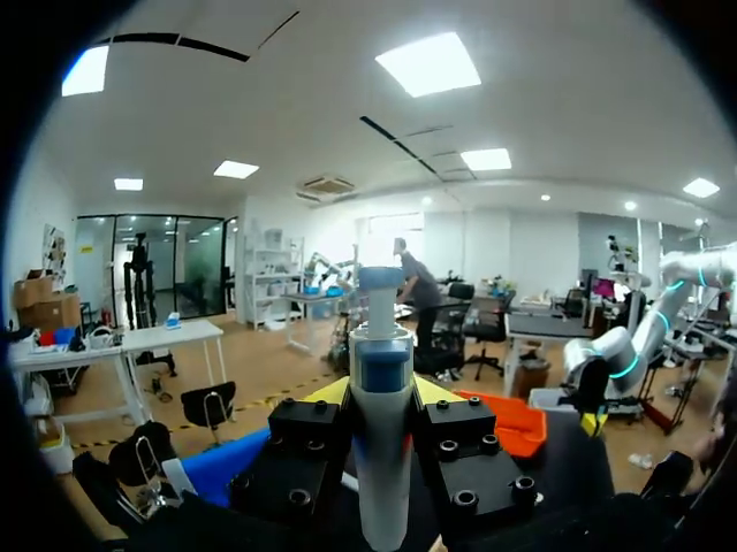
Q: If you stretched a string from the pipette located at 384,460 straight to point 417,354, how long would it be in metres?
A: 1.75
Q: Compare the depth of point 480,132 and point 395,438; which is closer to the camera?
A: point 395,438
Q: What depth would a depth sensor at the camera report for the pipette located at 384,460 in metres?
A: 0.09
Q: From the camera's point of view, is point 464,92 or point 310,166 farther away?
A: point 310,166
